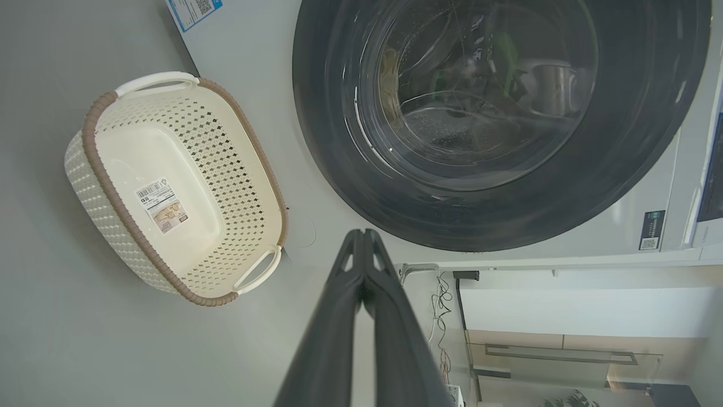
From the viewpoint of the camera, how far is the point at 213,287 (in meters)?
0.407

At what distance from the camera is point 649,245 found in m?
0.353

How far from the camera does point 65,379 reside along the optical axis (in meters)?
0.317
